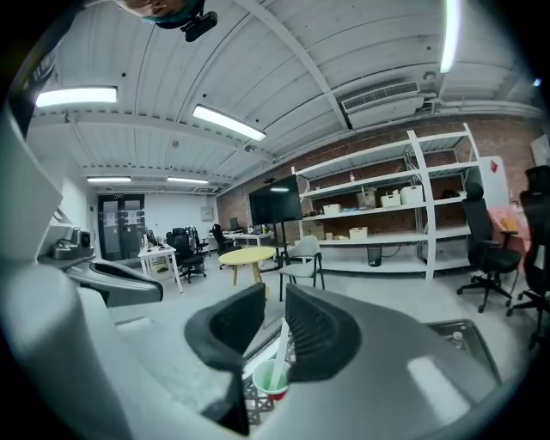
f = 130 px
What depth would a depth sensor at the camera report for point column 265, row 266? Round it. 291 centimetres.
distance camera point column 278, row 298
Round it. 158 centimetres.
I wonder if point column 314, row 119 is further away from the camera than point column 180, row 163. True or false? False.
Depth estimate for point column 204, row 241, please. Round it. 502 centimetres.
